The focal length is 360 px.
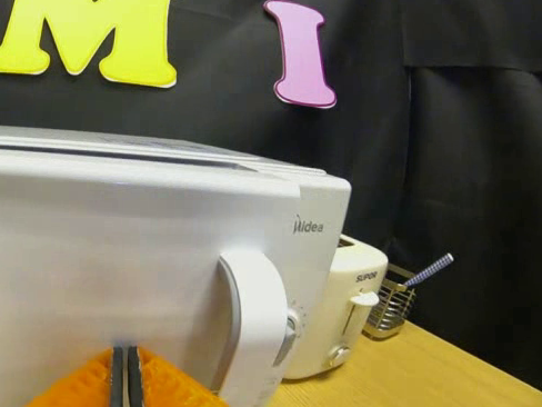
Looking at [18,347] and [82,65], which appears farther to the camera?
[82,65]

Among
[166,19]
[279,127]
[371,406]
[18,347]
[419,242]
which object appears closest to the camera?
[18,347]

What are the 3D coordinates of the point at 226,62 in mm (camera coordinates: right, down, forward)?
(-70, -311, 648)

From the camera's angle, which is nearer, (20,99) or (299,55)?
(20,99)

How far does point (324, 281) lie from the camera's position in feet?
0.739

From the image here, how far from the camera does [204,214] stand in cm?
13.9

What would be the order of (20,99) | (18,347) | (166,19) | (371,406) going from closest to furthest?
(18,347) < (371,406) < (20,99) < (166,19)

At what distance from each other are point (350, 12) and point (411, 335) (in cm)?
81.9

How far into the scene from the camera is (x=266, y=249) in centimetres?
16.3

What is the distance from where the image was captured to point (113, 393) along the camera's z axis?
0.094 metres

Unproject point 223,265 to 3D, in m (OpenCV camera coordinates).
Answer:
(-0.019, 0.029, 0.144)

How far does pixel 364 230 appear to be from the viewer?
0.894 metres

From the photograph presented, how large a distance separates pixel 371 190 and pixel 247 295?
2.634 ft

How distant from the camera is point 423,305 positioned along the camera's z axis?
903 millimetres

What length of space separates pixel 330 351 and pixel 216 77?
0.559 metres

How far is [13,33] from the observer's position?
0.408 m

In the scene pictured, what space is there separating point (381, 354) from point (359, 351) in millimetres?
36

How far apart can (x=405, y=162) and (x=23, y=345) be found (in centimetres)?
100.7

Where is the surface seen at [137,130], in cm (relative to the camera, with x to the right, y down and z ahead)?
(-22.6, -14.5, 57.1)

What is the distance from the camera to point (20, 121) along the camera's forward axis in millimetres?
446

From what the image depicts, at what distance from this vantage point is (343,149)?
2.678 feet

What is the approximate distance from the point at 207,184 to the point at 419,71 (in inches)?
39.72

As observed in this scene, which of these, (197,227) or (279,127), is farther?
(279,127)
